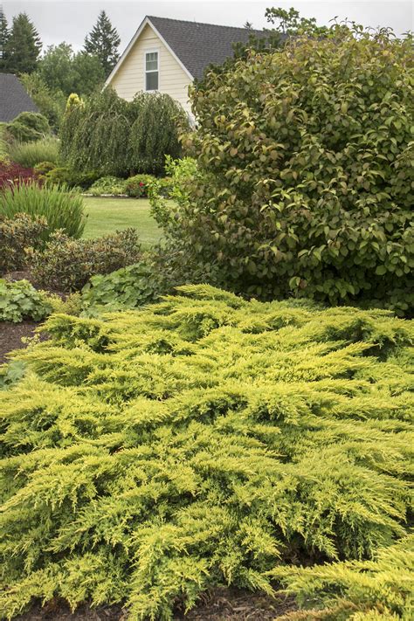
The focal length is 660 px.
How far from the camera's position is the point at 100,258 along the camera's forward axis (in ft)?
21.9

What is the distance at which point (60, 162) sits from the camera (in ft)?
75.4

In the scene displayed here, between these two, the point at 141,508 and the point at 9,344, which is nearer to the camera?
the point at 141,508

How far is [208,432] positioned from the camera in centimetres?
291

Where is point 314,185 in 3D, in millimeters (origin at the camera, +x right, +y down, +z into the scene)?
(797, -923, 4895)

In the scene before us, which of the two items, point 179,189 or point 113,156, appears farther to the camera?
point 113,156

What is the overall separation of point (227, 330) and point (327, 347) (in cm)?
63

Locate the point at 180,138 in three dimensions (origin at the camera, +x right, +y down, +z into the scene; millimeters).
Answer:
(-232, -1496, 5758)

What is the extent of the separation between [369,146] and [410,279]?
1.11m

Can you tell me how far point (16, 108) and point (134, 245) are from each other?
121ft

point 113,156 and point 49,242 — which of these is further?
point 113,156

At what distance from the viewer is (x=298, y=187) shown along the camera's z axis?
195 inches

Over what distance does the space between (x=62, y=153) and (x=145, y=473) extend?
21.3 metres

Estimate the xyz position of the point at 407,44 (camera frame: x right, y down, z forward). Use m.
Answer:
(1.67, -2.21, 5.50)

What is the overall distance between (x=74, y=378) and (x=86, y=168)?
63.3ft

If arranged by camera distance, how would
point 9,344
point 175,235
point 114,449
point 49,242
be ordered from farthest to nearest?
point 49,242, point 175,235, point 9,344, point 114,449

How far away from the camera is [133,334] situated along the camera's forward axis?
4.10 meters

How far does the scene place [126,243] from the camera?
23.4 feet

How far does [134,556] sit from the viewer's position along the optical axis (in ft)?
7.77

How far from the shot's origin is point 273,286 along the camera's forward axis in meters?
5.57

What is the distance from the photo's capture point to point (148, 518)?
2580 millimetres

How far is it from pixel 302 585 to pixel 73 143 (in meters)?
21.3

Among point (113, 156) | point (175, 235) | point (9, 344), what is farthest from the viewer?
point (113, 156)
